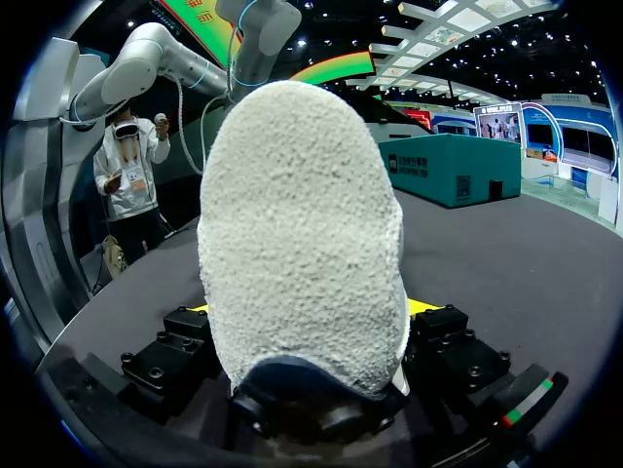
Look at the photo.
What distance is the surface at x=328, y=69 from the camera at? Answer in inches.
183.4

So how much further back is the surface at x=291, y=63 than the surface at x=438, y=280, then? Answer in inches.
169.6

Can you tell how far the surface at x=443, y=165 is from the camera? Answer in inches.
12.9

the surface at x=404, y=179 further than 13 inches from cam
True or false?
true

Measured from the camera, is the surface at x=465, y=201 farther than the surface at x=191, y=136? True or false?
false

